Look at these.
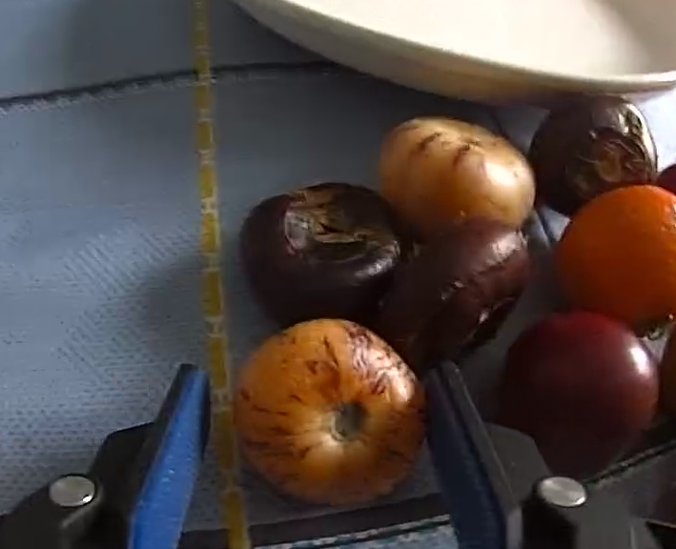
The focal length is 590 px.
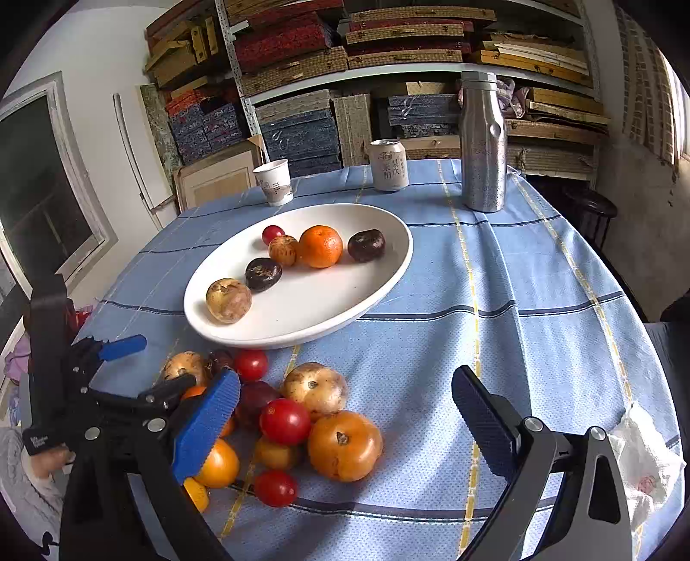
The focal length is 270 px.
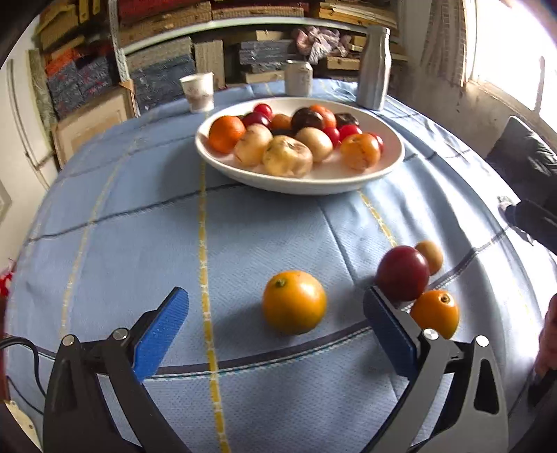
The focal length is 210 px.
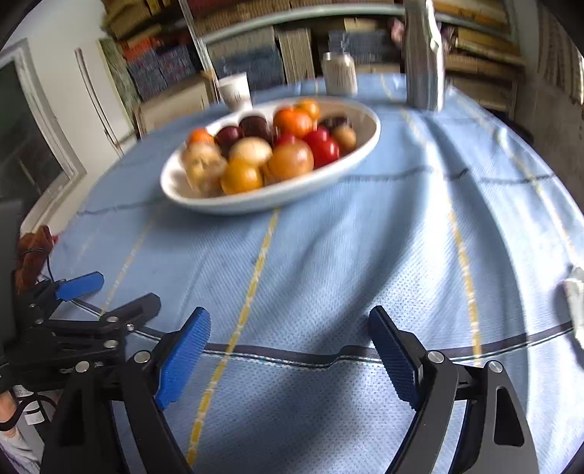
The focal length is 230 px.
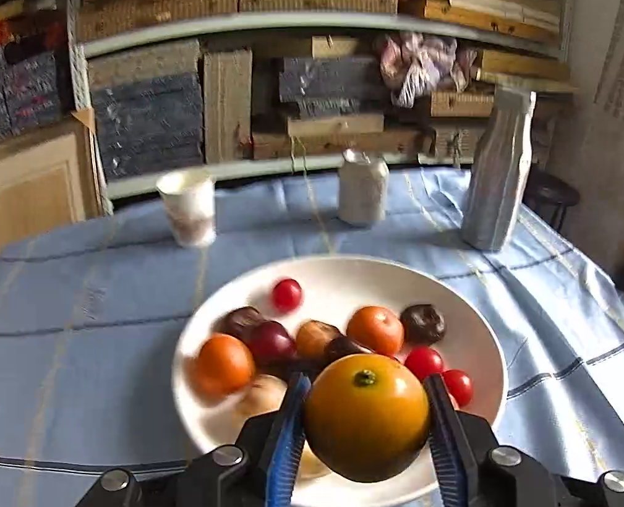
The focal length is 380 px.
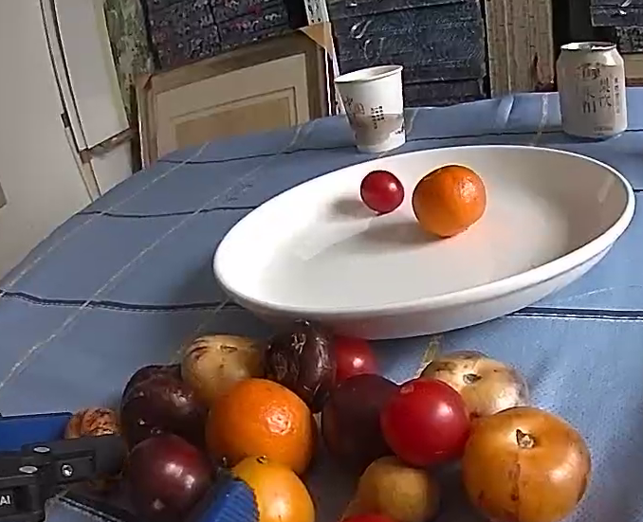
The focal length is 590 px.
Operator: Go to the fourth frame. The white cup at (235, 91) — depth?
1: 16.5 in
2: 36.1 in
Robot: 1: 16.5 in
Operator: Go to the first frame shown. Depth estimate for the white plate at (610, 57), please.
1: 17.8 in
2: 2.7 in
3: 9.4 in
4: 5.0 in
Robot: 3: 9.4 in
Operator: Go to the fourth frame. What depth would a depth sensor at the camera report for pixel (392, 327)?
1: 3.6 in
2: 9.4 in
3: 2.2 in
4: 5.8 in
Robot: 1: 3.6 in
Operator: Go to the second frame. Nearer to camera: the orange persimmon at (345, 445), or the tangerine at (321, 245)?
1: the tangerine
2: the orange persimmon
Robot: 2: the orange persimmon
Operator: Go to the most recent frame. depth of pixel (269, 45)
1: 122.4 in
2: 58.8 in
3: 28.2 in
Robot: 2: 58.8 in
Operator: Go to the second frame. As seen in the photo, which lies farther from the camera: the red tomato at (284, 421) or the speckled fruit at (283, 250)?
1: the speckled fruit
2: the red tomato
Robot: 1: the speckled fruit
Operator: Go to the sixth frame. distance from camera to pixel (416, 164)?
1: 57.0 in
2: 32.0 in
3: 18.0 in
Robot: 3: 18.0 in
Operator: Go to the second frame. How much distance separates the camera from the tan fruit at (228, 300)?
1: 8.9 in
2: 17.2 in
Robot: 1: 8.9 in
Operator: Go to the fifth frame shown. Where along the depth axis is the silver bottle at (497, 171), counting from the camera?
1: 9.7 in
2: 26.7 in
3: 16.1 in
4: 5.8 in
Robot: 3: 16.1 in
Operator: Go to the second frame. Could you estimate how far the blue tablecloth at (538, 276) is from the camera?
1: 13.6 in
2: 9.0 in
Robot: 2: 9.0 in
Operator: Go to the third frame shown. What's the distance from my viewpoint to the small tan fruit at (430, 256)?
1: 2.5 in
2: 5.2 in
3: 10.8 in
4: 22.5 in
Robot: 2: 5.2 in
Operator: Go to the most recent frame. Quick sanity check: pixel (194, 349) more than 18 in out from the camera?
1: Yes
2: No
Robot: 2: No
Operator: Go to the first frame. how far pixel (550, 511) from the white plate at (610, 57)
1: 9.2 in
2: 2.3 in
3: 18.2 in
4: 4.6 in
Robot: 1: 9.2 in
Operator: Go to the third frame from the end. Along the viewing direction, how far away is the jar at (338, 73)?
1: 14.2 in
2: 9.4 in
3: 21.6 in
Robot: 1: 14.2 in
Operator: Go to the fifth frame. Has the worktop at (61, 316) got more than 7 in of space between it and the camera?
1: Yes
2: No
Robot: 1: Yes
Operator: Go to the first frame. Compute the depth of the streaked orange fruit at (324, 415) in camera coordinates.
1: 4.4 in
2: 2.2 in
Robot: 1: 4.4 in
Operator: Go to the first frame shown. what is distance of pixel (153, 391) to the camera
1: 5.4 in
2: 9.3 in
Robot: 1: 5.4 in
